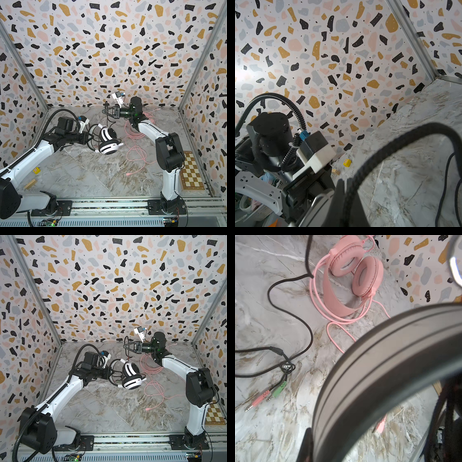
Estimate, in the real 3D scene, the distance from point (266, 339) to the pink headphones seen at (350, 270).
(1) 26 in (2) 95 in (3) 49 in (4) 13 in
4
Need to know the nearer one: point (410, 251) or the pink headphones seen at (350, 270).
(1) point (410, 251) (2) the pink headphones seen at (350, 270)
2
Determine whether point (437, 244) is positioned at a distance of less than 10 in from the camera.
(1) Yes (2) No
2
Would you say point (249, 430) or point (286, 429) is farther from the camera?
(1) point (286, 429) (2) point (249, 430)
1
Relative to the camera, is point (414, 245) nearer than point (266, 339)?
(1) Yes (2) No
2
